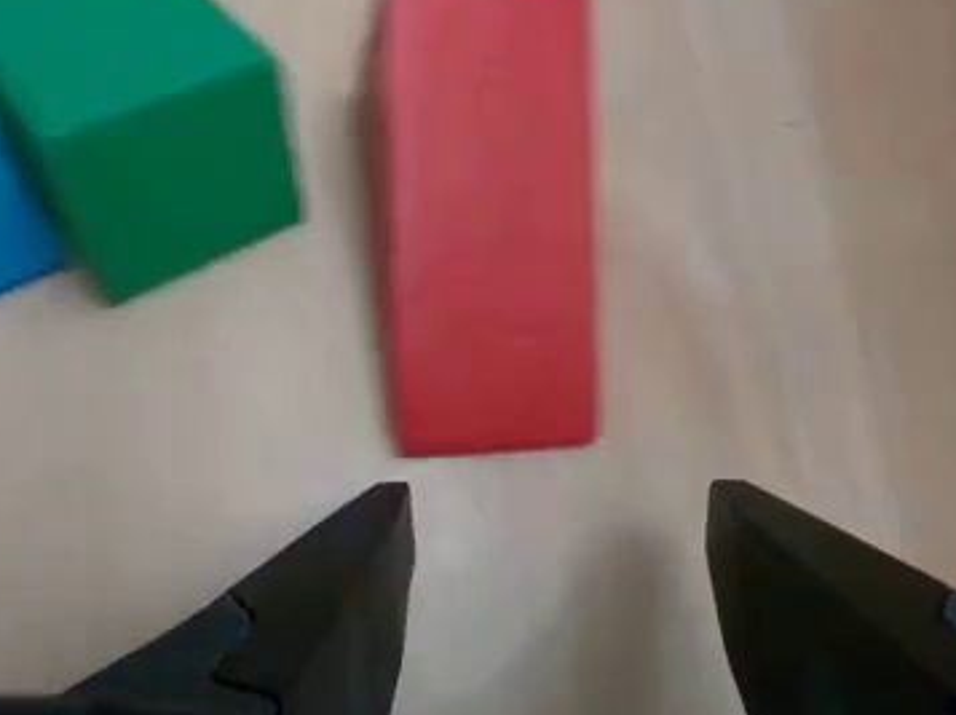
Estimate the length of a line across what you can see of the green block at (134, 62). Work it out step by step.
Real size ≈ 2.9 cm
Opposite edges: (7, 128), (226, 16)
Size in the image = √((226 − 7)² + (128 − 16)²) = 246 px
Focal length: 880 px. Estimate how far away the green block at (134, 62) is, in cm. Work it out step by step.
Distance = focal length × real size ÷ size in the image = 880 × 2.9 ÷ 246 = 10.4 cm
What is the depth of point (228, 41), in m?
0.10
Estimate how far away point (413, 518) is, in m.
0.11
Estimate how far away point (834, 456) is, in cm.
13.2
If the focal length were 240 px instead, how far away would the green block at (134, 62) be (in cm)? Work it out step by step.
Distance = focal length × real size ÷ size in the image = 240 × 2.9 ÷ 246 = 2.8 cm
